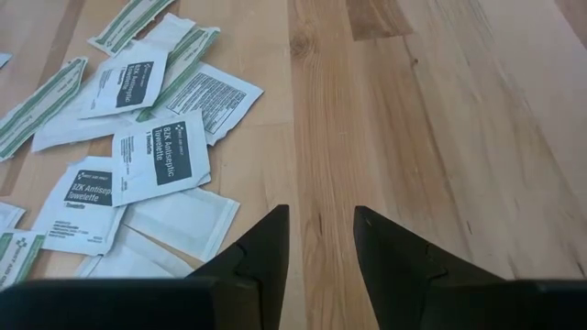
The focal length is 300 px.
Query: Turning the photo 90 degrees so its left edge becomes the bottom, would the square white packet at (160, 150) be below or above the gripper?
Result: below
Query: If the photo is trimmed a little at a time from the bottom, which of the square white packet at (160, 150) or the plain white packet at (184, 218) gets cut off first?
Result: the plain white packet
